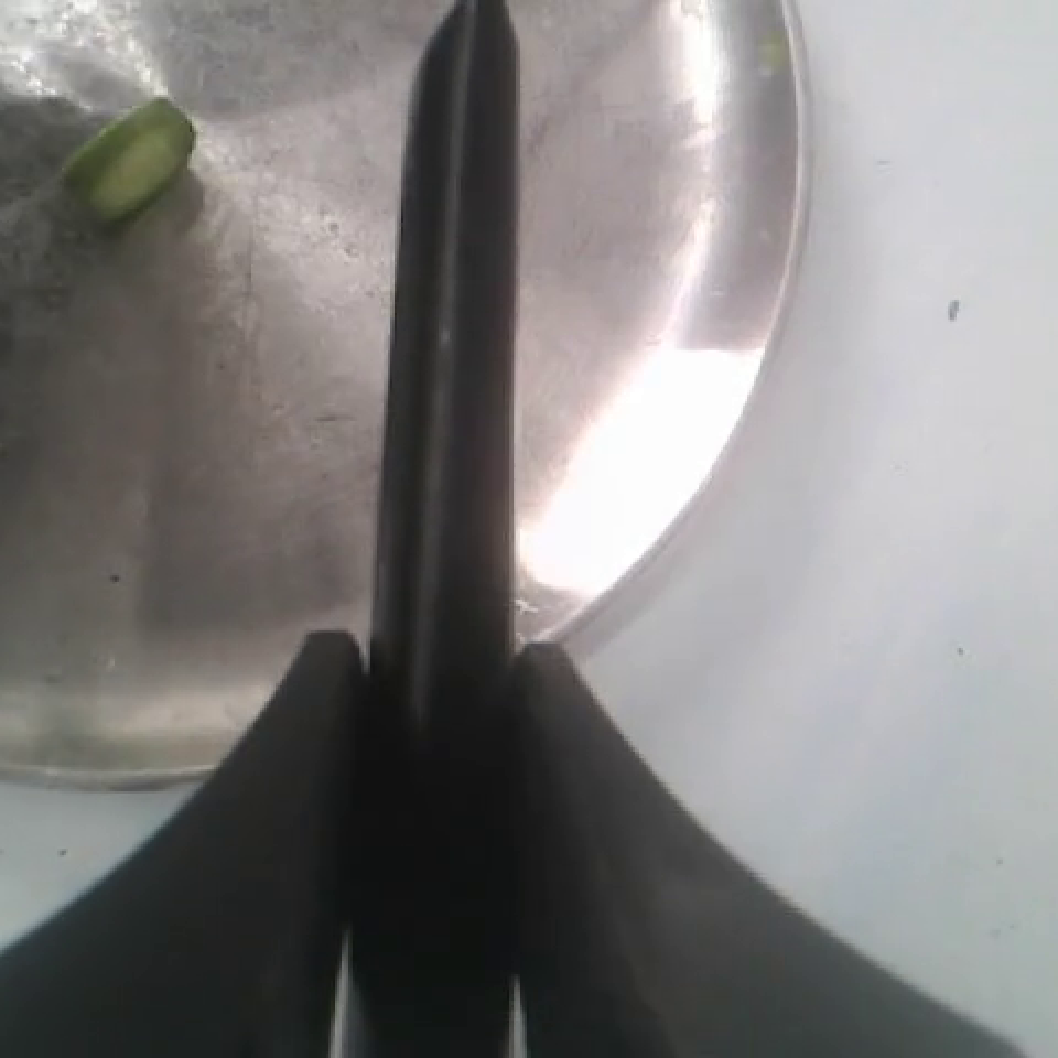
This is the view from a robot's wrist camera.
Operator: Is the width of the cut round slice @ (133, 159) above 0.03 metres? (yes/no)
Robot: no
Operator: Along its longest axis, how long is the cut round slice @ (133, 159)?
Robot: approx. 0.025 metres
